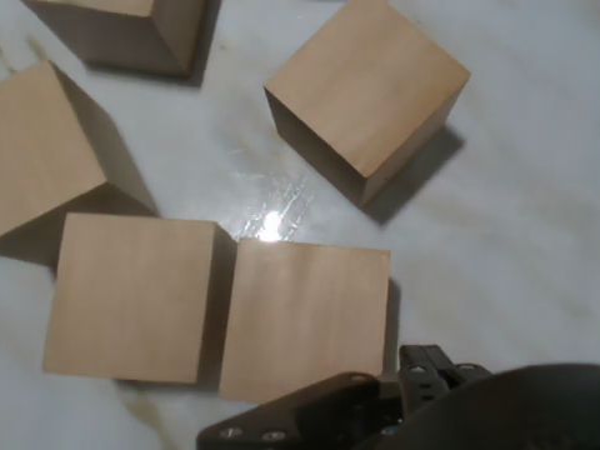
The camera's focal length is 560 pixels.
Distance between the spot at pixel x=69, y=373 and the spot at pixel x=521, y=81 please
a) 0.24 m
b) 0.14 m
a) 0.24 m
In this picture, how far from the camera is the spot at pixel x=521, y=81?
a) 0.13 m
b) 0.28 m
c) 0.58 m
b) 0.28 m
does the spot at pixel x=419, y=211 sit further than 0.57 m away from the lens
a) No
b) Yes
a) No
